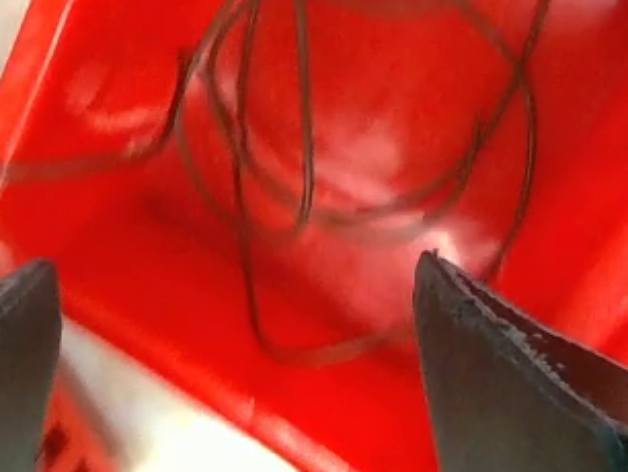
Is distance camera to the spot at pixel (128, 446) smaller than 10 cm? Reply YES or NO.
NO
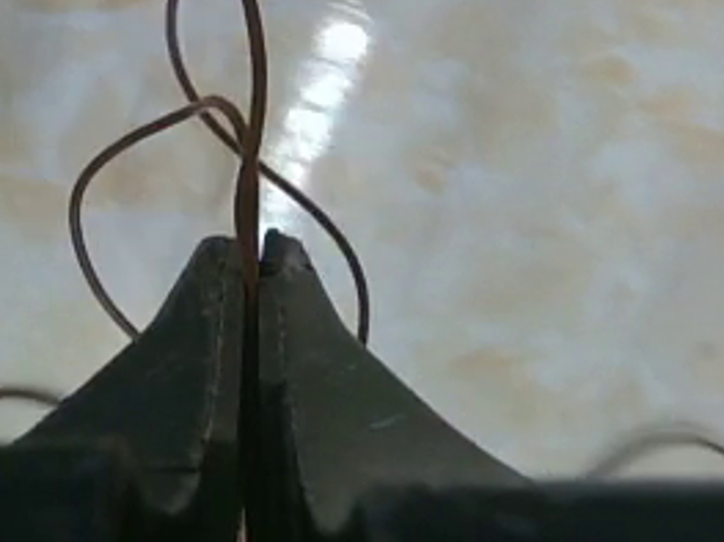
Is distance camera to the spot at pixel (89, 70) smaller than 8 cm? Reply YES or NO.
NO
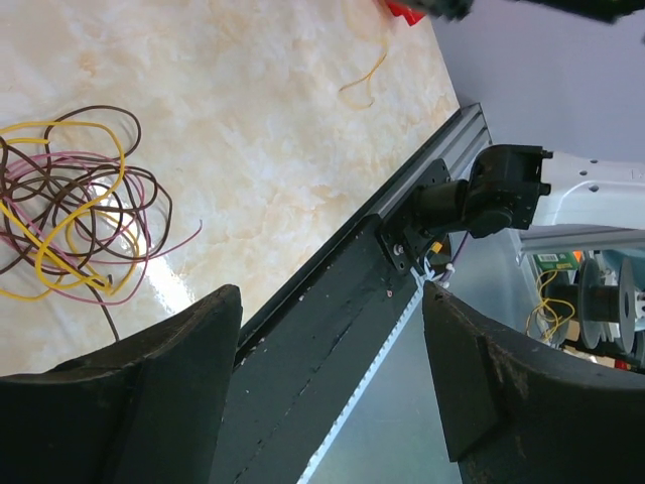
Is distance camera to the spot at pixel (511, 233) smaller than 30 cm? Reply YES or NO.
NO
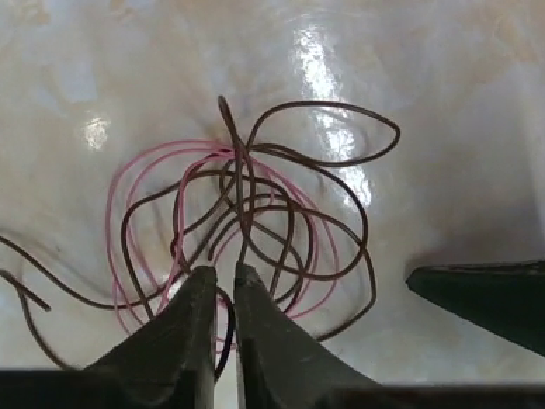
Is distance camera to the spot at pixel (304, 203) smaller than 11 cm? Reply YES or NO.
NO
